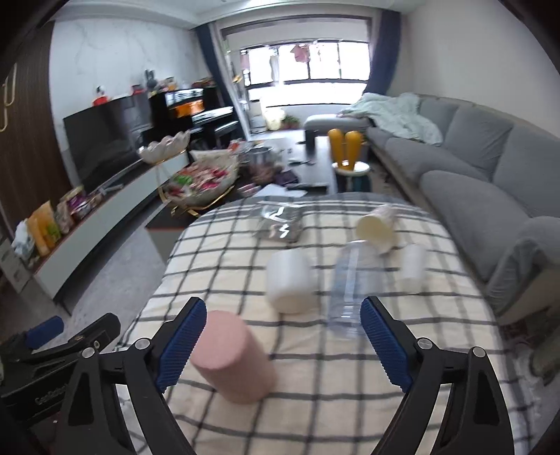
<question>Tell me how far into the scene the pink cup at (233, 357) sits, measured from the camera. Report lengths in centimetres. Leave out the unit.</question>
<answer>14.3</answer>
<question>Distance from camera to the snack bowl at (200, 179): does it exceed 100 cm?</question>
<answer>no</answer>
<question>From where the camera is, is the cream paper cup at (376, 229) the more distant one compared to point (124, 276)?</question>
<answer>no</answer>
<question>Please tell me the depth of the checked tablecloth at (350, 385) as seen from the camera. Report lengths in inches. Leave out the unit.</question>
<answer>7.7</answer>
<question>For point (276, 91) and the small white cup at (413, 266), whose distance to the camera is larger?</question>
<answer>point (276, 91)</answer>
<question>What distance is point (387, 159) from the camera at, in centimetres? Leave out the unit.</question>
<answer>153.6</answer>
